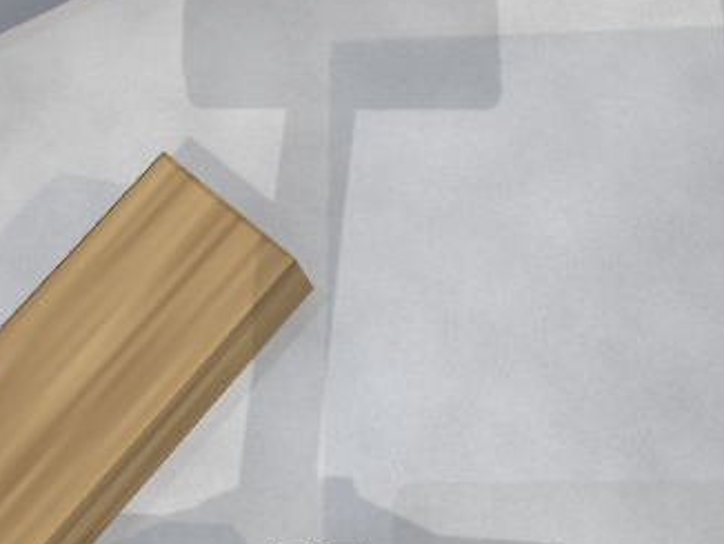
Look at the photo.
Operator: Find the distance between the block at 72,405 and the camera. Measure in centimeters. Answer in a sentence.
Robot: The depth is 13.5 cm.
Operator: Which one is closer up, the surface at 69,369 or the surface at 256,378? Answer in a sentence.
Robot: The closer one is the surface at 69,369.
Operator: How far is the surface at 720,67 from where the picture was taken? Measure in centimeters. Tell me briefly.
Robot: About 17.0 cm from the camera.
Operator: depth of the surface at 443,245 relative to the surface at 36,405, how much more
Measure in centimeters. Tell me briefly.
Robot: By about 2.9 cm.
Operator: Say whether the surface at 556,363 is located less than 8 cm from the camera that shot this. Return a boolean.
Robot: False
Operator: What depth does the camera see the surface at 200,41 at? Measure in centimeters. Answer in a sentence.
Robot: The surface at 200,41 sits about 18.3 cm away.
